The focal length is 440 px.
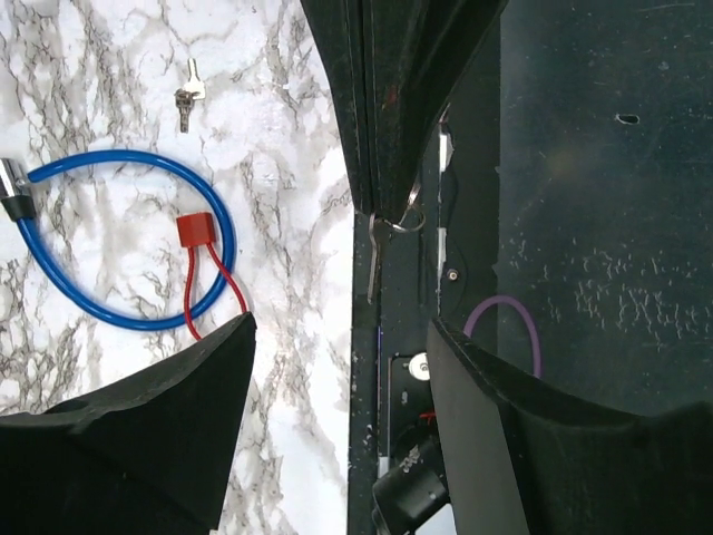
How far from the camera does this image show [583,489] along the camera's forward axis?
0.138 ft

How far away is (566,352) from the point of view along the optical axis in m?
0.464

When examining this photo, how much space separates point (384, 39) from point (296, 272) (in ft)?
1.214

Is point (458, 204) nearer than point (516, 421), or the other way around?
point (516, 421)

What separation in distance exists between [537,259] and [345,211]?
0.681 ft

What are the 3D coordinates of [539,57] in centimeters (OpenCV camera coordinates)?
(18.6, -22.3, 44.7)

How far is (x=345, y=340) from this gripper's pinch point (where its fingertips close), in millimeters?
313

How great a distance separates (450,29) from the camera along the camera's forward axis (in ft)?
0.382

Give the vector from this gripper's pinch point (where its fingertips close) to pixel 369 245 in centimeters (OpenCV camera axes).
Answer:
(1.7, -4.7, 30.9)

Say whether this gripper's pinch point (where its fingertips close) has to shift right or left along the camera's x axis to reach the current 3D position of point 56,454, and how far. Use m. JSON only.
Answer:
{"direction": "left", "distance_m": 0.028}

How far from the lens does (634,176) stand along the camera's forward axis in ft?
1.495

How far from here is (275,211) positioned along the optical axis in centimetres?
45.1

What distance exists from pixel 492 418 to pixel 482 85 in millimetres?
450

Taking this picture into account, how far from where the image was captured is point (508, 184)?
0.453 metres

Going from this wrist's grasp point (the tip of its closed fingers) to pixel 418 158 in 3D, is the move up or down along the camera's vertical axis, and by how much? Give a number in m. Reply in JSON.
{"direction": "up", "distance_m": 0.052}

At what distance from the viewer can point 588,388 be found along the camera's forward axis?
0.466 m

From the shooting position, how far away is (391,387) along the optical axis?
18.21 inches

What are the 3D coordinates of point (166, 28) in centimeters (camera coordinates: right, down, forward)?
(-19.6, -24.8, 43.8)

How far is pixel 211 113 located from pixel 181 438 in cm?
43.2

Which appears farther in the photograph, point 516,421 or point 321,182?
point 321,182

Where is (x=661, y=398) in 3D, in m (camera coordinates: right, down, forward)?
(0.328, 0.136, 0.469)

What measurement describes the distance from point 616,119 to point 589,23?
0.335ft

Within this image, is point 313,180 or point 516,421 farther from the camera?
point 313,180

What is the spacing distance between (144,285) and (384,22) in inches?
17.00

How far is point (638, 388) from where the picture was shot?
1.534ft
